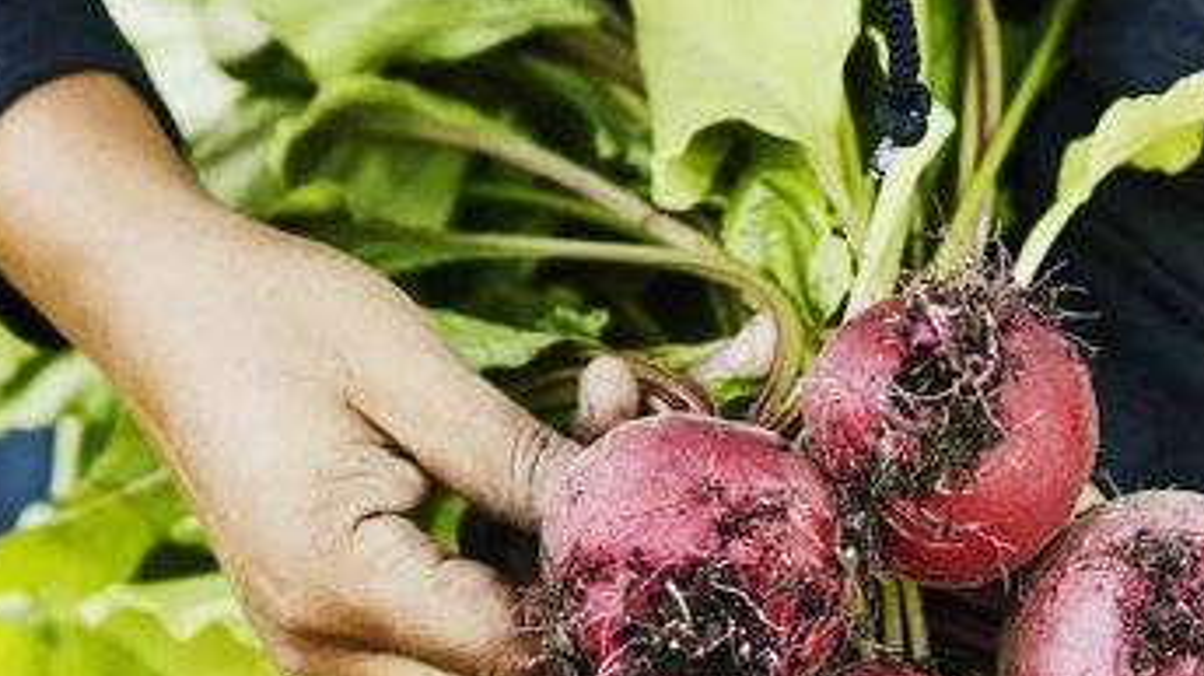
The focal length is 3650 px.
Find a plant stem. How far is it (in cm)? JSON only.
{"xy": [663, 264], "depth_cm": 86.9}
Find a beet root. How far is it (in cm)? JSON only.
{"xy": [1163, 656], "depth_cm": 79.2}
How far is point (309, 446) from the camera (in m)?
0.79
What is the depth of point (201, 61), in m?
0.99
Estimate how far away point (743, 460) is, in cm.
78.2
